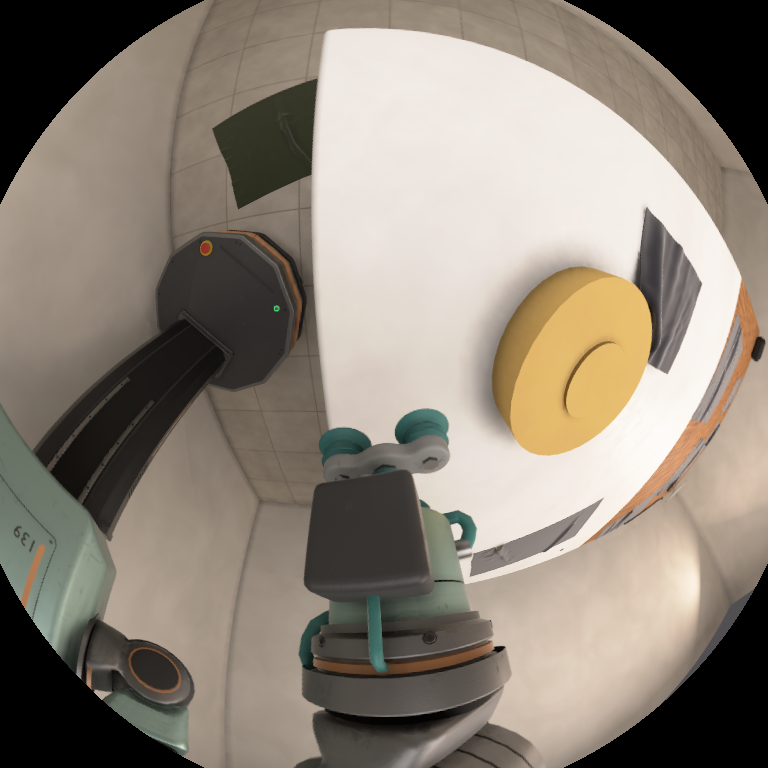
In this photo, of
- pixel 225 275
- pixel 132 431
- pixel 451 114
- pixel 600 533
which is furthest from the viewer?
pixel 600 533

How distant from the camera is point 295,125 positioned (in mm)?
534

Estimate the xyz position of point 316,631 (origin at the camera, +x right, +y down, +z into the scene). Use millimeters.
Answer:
(-25, 92, 61)

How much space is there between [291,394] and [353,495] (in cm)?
116.2

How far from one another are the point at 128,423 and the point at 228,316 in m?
0.449

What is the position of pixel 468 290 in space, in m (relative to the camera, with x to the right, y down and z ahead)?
(0.079, -0.087, 0.218)

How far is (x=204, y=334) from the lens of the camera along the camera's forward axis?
2.230ft

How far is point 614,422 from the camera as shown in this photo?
34.6 centimetres

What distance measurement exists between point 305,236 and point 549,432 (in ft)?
3.046

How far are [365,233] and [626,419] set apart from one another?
0.566 meters

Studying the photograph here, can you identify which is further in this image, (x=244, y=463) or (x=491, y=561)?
(x=244, y=463)

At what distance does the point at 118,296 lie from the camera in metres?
0.480

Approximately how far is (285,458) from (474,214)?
4.909 feet

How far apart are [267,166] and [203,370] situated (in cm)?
75.3

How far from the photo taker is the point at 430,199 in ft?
0.566

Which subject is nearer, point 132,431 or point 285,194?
point 132,431

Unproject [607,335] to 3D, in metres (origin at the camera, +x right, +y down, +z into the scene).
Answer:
(0.235, -0.051, 0.192)

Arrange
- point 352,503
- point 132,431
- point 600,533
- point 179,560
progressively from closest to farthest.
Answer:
point 352,503, point 132,431, point 179,560, point 600,533

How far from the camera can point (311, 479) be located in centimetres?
150.2

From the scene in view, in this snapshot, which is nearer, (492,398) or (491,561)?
(492,398)

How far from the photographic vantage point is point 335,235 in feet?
0.611

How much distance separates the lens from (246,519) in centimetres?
138.5

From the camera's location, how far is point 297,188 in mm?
684
